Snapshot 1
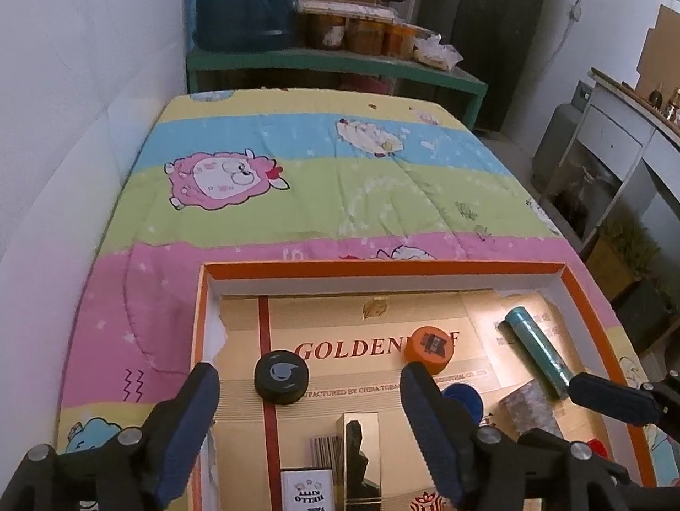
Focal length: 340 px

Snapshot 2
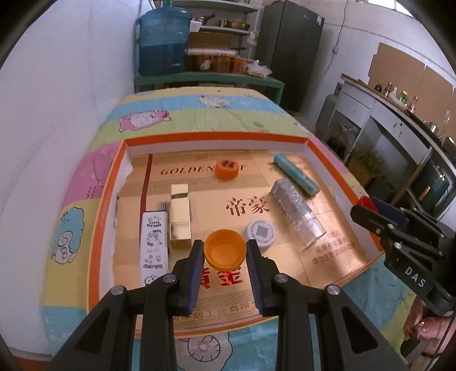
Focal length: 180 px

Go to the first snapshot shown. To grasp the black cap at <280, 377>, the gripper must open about 3.0 centimetres.
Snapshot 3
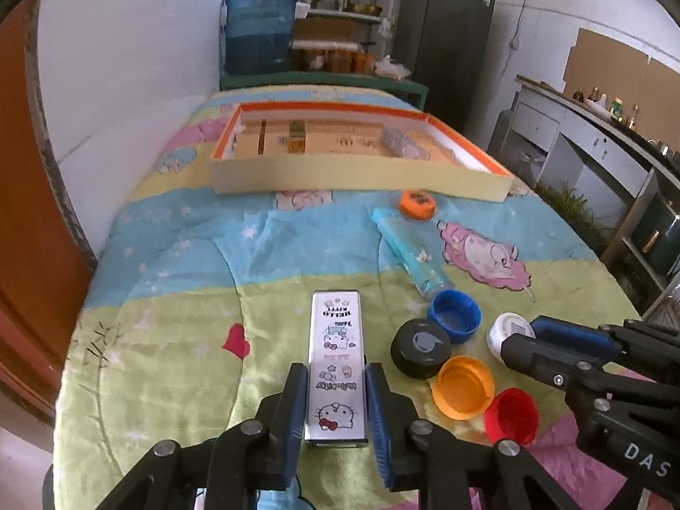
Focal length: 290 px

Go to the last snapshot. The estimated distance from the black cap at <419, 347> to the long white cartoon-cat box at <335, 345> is 4.1 centimetres.
